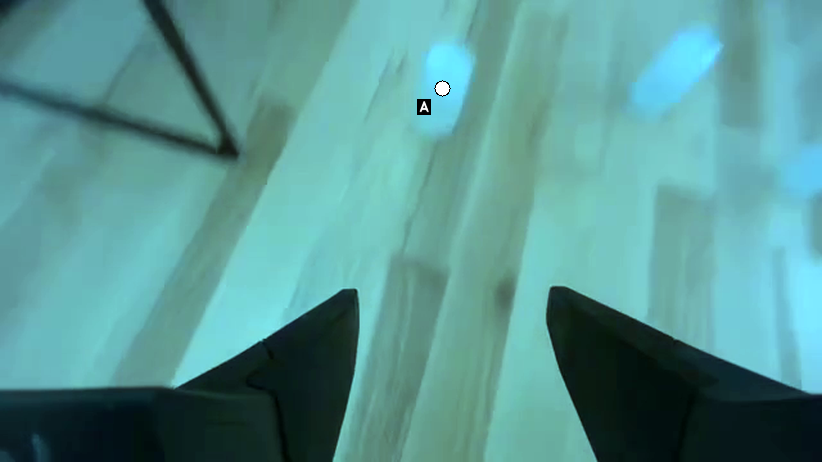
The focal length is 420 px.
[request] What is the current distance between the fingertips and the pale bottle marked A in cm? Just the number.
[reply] 18.2
